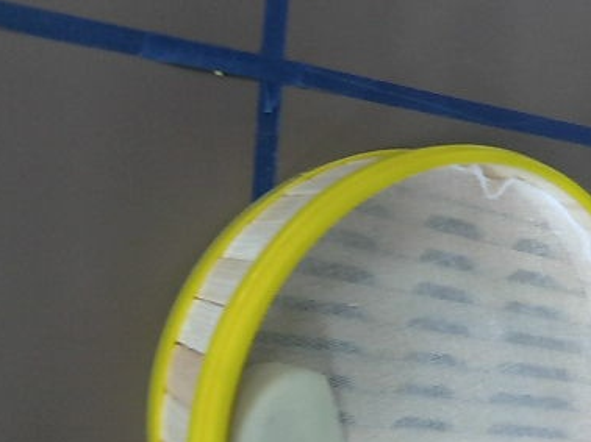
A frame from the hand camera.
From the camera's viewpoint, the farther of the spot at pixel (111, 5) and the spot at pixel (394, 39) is the spot at pixel (394, 39).
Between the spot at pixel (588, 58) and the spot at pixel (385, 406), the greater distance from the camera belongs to the spot at pixel (588, 58).
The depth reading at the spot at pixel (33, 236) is 0.260 meters.
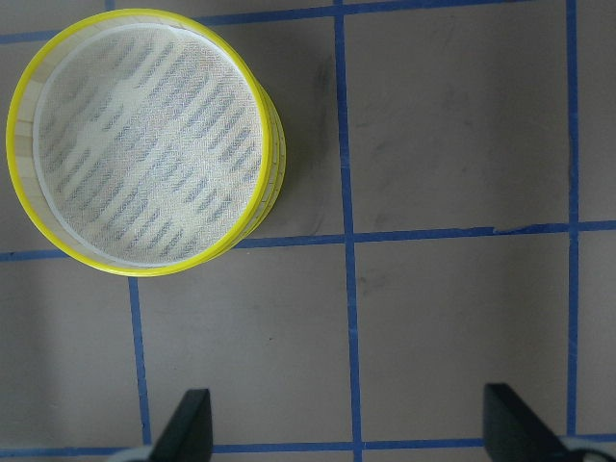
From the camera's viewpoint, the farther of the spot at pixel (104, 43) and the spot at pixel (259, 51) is the spot at pixel (259, 51).
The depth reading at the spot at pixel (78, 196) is 0.402 meters.
